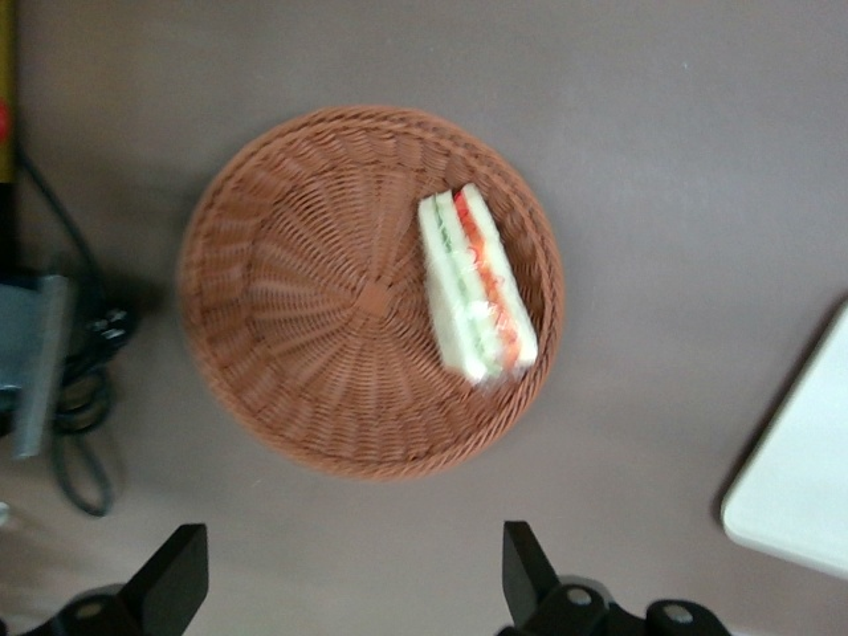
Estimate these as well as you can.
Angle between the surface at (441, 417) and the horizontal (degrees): 50°
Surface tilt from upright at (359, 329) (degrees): 87°
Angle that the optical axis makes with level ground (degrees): 74°
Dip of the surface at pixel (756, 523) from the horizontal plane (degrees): 1°
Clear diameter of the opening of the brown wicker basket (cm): 27.2 centimeters
